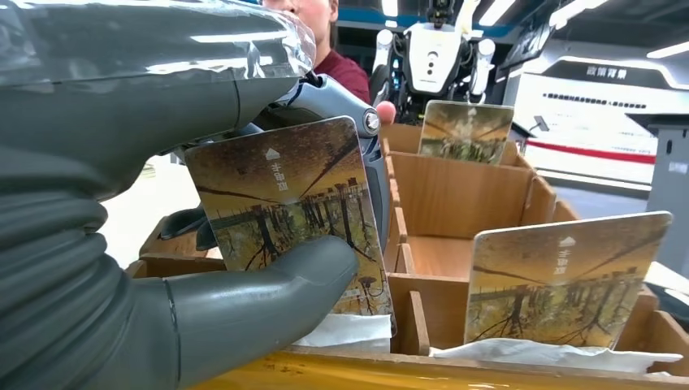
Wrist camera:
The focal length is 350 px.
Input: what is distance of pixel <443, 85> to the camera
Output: Close to 72.2 inches.
